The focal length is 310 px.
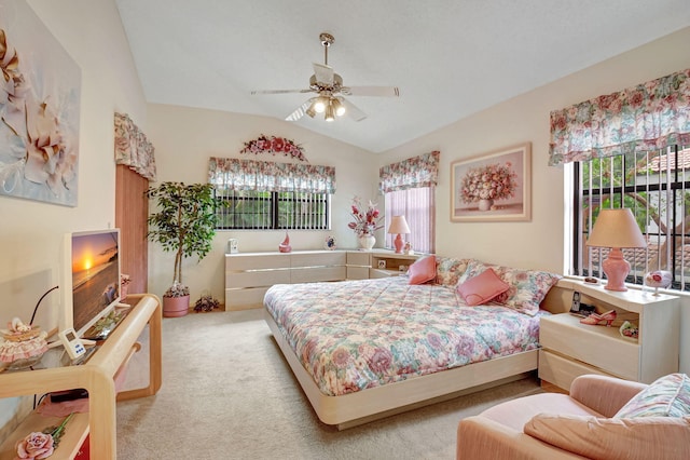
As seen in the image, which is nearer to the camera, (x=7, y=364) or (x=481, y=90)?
(x=7, y=364)

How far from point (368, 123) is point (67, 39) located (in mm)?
3445

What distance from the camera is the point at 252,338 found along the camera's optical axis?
3512 mm

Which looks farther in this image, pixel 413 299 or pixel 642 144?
pixel 413 299

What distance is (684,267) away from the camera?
2213 millimetres

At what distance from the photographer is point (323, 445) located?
1820 millimetres

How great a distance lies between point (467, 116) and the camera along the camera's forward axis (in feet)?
12.6

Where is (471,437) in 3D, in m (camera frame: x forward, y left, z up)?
(1.22, -0.50, -0.81)

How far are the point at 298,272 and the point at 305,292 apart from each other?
1720 millimetres

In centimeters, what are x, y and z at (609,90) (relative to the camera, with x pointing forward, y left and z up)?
(250, -212, 112)

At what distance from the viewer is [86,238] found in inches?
62.7

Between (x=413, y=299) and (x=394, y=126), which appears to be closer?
(x=413, y=299)

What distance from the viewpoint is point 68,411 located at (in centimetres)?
149

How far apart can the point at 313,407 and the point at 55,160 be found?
2.21m

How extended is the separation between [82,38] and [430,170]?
12.5ft

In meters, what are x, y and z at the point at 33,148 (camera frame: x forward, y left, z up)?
(1.60, 1.59, 0.42)

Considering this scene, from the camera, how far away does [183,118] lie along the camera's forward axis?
470 cm

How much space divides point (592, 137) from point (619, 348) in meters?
1.62

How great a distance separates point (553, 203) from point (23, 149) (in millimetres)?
3780

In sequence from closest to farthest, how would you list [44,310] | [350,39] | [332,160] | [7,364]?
[7,364], [44,310], [350,39], [332,160]

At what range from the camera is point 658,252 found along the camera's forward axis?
7.64 ft

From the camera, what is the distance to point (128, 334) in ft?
5.27

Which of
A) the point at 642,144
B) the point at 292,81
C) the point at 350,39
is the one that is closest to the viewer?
the point at 642,144
